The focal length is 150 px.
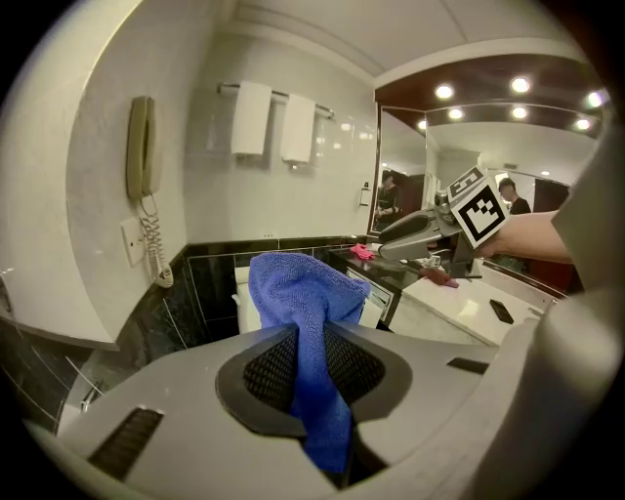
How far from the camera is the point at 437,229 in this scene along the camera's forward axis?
16.9 cm

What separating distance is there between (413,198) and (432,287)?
0.733 meters

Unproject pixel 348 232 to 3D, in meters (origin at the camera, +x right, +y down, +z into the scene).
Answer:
(0.274, -0.112, 1.021)

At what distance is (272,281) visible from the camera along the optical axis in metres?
0.105

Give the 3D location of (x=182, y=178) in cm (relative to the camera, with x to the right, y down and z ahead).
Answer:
(-55.3, -30.7, 48.7)

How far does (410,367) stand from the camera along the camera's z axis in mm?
42

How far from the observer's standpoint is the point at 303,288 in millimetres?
104

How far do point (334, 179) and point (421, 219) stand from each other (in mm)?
732

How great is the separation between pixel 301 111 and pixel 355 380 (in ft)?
2.893

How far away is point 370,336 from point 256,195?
0.735 metres

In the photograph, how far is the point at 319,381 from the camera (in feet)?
0.290

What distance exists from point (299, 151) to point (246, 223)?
42.4 centimetres

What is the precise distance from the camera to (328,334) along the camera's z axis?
0.306ft

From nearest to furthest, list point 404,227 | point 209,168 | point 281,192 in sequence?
1. point 404,227
2. point 209,168
3. point 281,192

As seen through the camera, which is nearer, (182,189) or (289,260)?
(289,260)

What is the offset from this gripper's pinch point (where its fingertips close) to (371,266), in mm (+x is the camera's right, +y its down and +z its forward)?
(337, 44, 670)

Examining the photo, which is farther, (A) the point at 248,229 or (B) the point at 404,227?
(A) the point at 248,229

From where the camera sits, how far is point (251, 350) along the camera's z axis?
6.2cm

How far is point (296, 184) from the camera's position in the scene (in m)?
0.747

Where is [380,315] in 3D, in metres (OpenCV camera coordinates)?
(0.336, 0.319, 0.624)

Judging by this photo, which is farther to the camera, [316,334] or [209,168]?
[209,168]

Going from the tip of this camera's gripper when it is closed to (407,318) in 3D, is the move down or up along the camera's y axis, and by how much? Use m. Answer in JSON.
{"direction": "down", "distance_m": 0.246}

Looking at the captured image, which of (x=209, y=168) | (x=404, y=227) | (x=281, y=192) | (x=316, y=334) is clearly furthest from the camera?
(x=281, y=192)

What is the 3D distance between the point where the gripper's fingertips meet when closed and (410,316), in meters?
0.622

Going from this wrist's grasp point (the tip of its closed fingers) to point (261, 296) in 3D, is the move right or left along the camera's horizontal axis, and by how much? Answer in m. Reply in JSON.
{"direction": "left", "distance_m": 0.045}

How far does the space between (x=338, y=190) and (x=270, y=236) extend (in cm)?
50.1

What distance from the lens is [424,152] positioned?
106.9 cm
